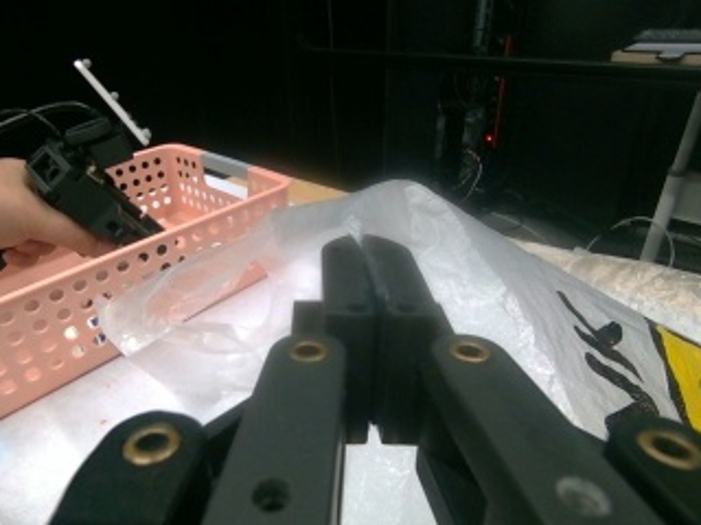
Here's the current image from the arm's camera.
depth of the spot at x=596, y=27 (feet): 5.3
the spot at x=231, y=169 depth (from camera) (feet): 1.5
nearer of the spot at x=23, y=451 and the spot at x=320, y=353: spot at x=320, y=353
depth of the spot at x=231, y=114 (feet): 4.7
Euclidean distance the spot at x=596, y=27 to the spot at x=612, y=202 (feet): 1.9
